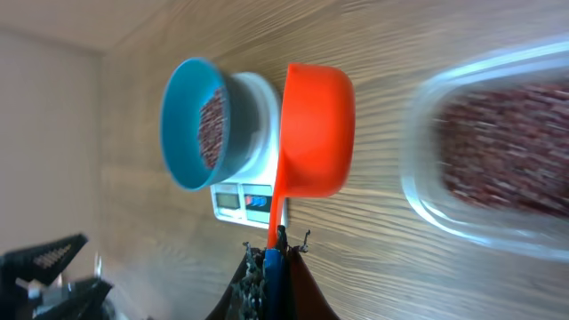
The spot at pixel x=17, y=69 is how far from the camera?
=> approximately 80.9 centimeters
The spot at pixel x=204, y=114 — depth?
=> approximately 44.1 centimeters
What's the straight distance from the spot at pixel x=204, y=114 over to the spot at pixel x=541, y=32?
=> approximately 38.8 centimeters
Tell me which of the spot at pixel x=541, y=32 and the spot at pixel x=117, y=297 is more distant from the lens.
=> the spot at pixel x=117, y=297
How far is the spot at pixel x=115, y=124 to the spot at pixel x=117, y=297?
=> approximately 53.0 centimeters
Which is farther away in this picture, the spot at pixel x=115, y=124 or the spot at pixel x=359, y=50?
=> the spot at pixel x=115, y=124
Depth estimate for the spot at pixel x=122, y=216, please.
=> approximately 83.8 centimeters
